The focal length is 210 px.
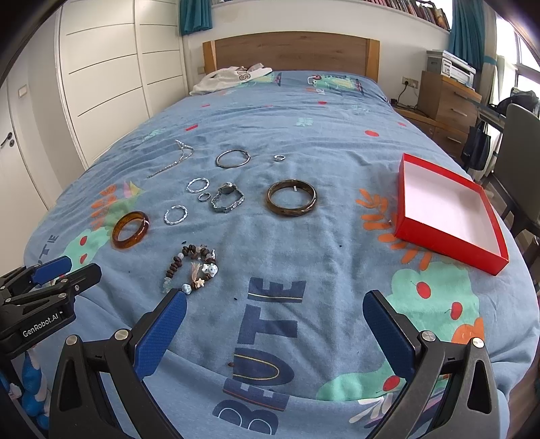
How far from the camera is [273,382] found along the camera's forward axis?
154 millimetres

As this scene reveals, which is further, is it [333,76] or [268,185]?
[333,76]

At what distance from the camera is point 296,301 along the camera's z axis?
200mm

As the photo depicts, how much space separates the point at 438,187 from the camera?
0.315 metres

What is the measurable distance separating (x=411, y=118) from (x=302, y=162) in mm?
1514

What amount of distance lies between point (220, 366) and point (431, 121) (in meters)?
1.917

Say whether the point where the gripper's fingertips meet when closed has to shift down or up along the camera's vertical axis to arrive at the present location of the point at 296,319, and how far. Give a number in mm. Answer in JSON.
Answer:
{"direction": "down", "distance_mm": 49}

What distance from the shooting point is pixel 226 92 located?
1.078 metres

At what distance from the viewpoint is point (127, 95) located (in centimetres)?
94.5

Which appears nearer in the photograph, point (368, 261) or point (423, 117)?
point (368, 261)

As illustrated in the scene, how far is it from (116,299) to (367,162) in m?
0.477

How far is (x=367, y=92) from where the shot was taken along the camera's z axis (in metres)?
1.047

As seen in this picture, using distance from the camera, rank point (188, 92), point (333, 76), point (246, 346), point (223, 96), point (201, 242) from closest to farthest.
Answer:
point (246, 346), point (201, 242), point (223, 96), point (333, 76), point (188, 92)

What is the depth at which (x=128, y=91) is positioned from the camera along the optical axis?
936mm

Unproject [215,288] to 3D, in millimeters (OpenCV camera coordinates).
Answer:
(-64, 62, 212)

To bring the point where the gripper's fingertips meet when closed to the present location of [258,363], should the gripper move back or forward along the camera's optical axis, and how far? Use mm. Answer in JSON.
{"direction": "forward", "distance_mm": 35}

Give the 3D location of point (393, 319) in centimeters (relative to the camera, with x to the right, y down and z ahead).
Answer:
(5.0, 3.8, 7.3)

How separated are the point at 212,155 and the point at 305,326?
1.229 ft

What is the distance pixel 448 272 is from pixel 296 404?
23.3 centimetres

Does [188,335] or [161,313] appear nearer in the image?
[161,313]

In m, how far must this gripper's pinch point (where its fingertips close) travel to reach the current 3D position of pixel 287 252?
0.109

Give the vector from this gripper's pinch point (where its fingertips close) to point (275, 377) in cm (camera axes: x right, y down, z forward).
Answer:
(0.0, 9.8, 2.7)

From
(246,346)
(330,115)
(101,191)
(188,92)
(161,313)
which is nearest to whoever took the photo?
(161,313)

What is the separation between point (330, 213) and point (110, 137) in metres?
1.432

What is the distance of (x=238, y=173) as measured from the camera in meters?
0.356

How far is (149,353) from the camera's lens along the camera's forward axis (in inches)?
2.43

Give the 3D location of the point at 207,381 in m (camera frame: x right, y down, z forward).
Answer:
(-0.062, 0.139, 0.149)
